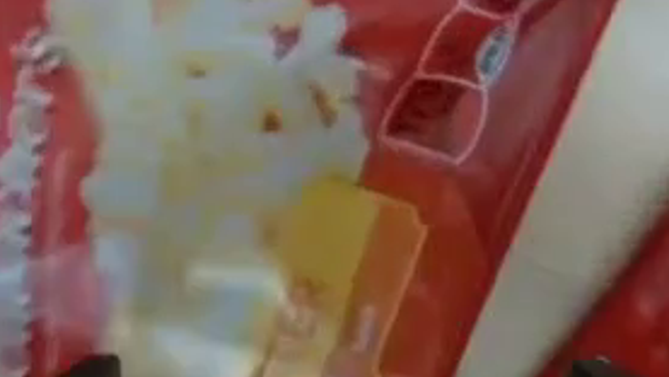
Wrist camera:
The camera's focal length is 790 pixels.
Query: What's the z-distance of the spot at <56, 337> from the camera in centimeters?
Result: 12.1 cm.
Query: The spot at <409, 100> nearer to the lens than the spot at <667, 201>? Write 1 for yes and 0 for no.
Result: 1
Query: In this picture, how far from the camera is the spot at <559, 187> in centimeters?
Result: 14.0 cm.
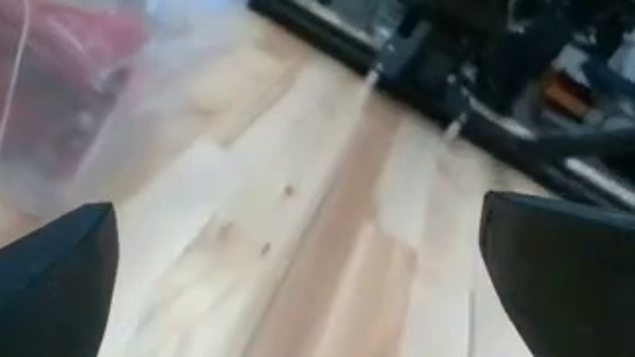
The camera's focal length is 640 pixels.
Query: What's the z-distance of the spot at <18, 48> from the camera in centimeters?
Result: 26.9 cm.
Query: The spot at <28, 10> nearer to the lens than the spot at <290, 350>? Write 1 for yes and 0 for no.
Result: 1
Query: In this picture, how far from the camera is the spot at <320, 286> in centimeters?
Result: 40.3 cm.
